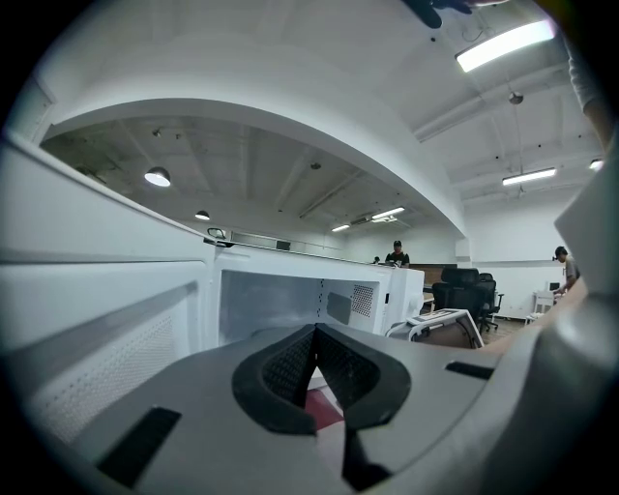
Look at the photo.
Q1. Determine the additional camera distance of the spot at x=373, y=215 over the spot at x=200, y=238. Use centimeters. Tell me briefly.
A1. The gap is 428.4 cm.

Q2. How far does the spot at x=254, y=176 lie from the point of view of this shot? Use centimeters. Tell me briefly.
A2. About 348.5 cm from the camera.

Q3. Range to the spot at x=369, y=288? Use centimeters. Tell me briefly.
A3. Its depth is about 29.7 cm.

Q4. How far off is the spot at x=194, y=334 from whoever took this picture? Use centimeters. Tell me briefly.
A4. Roughly 9.8 cm.

